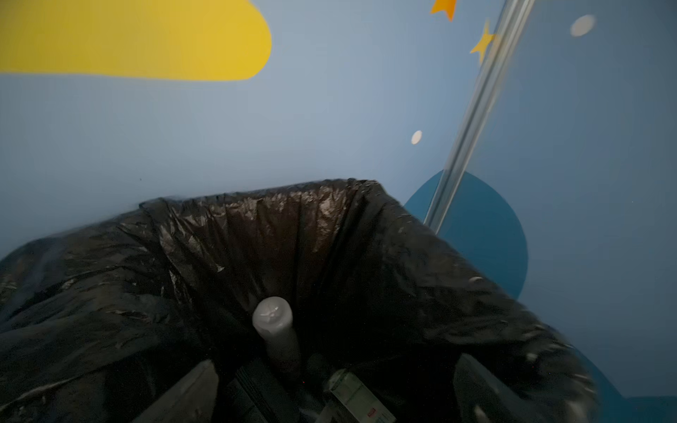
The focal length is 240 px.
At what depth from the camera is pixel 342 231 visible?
1.051 feet

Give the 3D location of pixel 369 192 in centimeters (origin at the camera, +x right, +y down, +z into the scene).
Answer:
(4.5, -4.1, 30.5)

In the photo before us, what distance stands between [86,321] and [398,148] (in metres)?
0.425

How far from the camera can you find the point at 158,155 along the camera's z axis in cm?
22.7

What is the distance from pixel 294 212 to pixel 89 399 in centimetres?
20.1

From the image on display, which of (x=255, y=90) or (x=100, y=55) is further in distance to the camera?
(x=255, y=90)

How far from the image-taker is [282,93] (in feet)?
0.852

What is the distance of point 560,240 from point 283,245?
0.534 meters

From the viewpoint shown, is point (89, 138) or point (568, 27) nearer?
point (89, 138)

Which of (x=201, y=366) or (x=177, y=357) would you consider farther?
(x=177, y=357)

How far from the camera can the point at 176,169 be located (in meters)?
0.241

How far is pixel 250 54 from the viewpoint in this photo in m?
0.224

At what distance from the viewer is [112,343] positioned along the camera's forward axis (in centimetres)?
13.2

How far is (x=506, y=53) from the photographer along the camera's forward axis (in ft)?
1.371

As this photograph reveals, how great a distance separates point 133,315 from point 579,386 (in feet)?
0.943

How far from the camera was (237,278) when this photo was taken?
266mm

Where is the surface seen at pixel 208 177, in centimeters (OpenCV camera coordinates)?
(-14.0, -5.2, 26.2)
